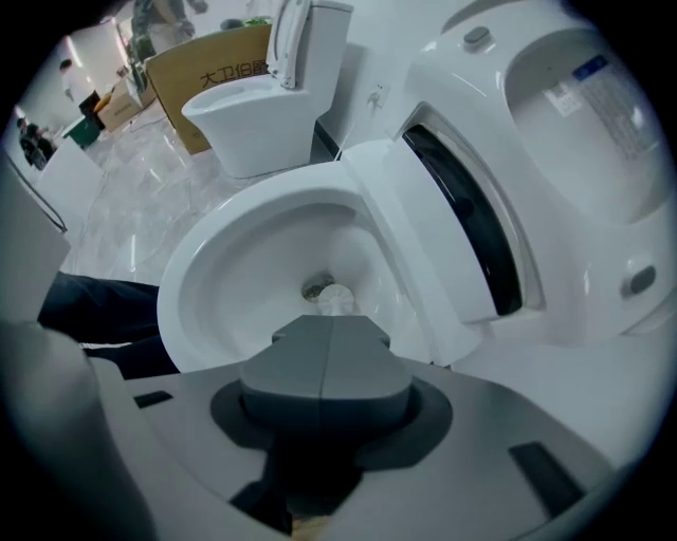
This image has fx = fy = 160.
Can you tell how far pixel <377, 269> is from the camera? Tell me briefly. In camera coordinates, pixel <377, 269> has a depth of 352 millimeters.
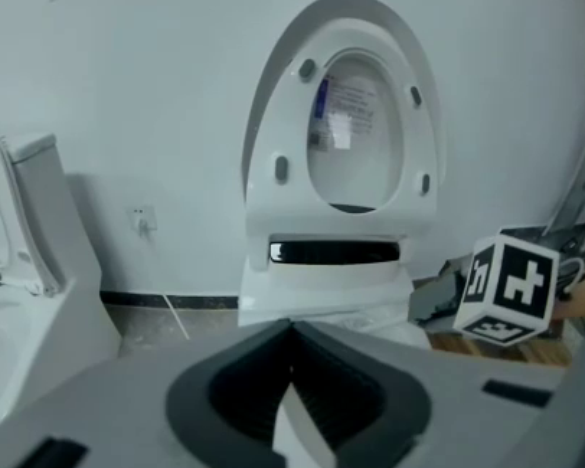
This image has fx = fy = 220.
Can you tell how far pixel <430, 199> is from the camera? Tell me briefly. In camera coordinates, pixel <430, 199> has a depth of 398 millimeters.
